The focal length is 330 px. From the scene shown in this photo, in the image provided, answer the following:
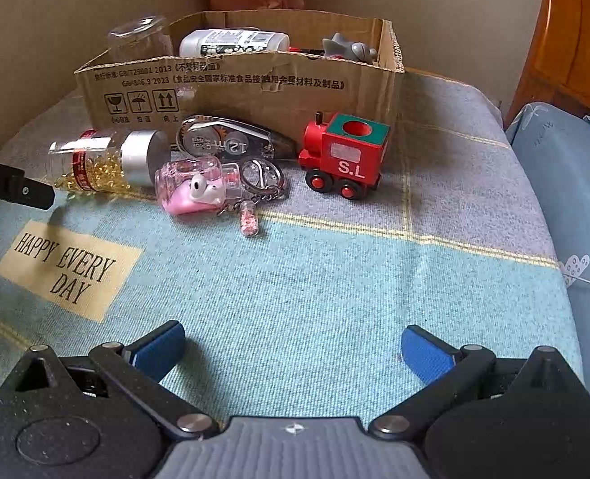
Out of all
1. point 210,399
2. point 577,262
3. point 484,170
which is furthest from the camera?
point 577,262

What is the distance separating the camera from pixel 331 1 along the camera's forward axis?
33.78 inches

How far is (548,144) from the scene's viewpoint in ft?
1.933

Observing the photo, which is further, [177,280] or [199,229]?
[199,229]

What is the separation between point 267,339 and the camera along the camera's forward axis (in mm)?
150

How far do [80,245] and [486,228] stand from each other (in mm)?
271

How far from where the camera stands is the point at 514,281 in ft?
0.570

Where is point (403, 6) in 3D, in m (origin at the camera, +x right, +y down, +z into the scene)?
(0.334, -0.721, 0.812)

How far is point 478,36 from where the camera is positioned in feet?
2.619

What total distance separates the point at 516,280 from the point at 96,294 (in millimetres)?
249

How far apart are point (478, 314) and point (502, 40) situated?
107.1cm

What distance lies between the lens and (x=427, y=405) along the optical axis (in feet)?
0.200

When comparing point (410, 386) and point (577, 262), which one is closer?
point (410, 386)

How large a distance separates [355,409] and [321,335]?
0.039 m

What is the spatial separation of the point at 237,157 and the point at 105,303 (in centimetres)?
13.2

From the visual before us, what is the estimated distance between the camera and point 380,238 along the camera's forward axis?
0.635 ft

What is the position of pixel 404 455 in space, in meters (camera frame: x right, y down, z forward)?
(0.019, 0.037, 0.046)

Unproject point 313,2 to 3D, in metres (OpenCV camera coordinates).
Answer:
(0.059, -0.758, 0.872)

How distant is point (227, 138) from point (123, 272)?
0.112 meters

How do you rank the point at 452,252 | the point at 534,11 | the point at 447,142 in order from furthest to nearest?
the point at 534,11, the point at 447,142, the point at 452,252

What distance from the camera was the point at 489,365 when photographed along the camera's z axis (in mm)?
76

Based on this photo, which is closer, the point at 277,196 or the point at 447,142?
the point at 277,196

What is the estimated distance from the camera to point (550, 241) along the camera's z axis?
19.8cm
